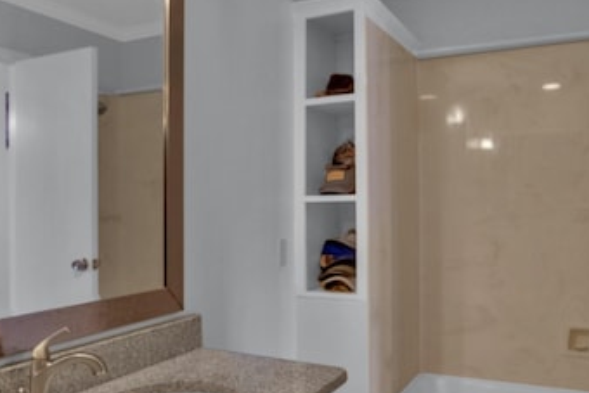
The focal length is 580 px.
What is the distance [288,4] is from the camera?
7.88 feet

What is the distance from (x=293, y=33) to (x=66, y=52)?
122 cm

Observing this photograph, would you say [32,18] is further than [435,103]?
No

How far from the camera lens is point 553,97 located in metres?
2.82

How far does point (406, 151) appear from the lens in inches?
114

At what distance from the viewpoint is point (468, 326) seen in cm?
298

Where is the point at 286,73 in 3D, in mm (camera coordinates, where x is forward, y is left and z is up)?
(2389, 32, 507)

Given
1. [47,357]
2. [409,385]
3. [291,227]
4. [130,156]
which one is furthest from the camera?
[409,385]

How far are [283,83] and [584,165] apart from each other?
151 cm

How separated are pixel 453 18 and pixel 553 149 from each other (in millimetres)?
834

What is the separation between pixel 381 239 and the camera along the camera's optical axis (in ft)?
8.25

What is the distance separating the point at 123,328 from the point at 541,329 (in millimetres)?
2129

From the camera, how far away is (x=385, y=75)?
8.52 ft

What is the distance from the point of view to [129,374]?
147 centimetres

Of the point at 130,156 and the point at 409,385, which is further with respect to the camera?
the point at 409,385

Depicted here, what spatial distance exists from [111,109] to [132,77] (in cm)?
12

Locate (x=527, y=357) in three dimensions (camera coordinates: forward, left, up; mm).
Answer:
(2854, -1141, -789)

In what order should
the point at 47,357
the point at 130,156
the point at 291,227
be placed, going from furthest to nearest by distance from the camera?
the point at 291,227, the point at 130,156, the point at 47,357

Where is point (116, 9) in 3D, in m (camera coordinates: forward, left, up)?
(1.53, 0.47, 0.50)

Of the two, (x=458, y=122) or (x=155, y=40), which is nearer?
(x=155, y=40)

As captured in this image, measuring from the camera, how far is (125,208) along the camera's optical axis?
156 centimetres

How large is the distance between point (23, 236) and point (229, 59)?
0.98 metres

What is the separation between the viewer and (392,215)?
104 inches
